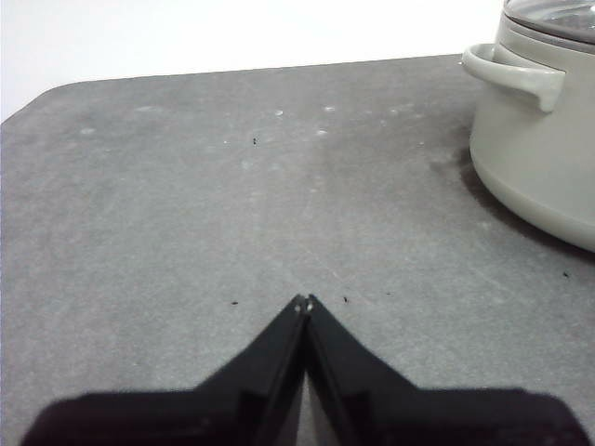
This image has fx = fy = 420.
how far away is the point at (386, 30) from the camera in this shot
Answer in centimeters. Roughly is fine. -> Maybe 70 centimeters.
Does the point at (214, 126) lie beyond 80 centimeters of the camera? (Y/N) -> N
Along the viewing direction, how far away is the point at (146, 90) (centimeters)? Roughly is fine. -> The camera is 65 centimeters from the point at (146, 90).
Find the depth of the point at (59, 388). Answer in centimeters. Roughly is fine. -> About 23 centimeters.
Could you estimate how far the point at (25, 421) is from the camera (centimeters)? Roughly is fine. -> The point at (25, 421) sits about 22 centimeters away.
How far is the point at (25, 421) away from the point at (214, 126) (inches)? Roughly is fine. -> ~15 inches
